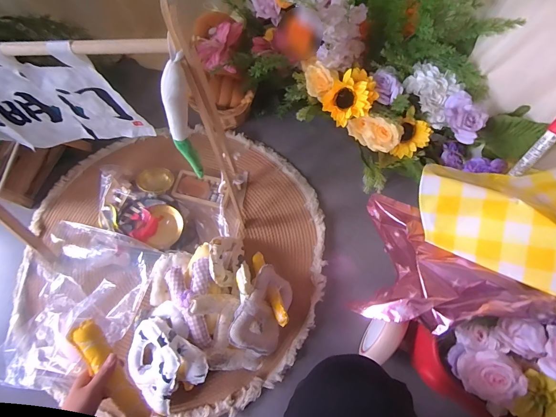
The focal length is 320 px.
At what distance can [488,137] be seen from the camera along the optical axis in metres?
0.643

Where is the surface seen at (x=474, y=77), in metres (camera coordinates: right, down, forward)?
(0.377, -0.253, 0.630)

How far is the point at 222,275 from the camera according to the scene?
29.28 inches

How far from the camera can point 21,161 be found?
893 millimetres

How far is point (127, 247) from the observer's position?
0.816m

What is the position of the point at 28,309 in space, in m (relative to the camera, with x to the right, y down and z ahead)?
(-0.612, 0.246, 0.777)

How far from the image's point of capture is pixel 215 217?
885 mm

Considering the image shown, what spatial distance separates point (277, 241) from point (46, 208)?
67.6 cm

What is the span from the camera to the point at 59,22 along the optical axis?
0.943 m

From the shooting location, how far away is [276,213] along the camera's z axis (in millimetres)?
904

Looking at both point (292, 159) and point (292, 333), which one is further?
point (292, 159)

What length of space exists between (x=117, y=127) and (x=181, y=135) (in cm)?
19.1

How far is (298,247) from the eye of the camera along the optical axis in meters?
0.858

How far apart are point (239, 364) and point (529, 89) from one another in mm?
778

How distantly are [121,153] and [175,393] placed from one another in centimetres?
71.2

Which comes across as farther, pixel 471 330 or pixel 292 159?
pixel 292 159

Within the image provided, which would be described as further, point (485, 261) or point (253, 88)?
point (253, 88)

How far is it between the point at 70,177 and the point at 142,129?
0.513 meters

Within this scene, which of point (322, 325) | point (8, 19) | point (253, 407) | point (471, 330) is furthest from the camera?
point (8, 19)

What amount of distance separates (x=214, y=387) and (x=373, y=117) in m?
0.700

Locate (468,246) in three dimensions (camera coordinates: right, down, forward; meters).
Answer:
(0.274, 0.055, 0.471)

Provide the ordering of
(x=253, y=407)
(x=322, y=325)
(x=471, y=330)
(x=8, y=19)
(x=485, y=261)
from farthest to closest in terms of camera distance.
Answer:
1. (x=8, y=19)
2. (x=322, y=325)
3. (x=253, y=407)
4. (x=471, y=330)
5. (x=485, y=261)

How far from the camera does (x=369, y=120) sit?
0.709 meters
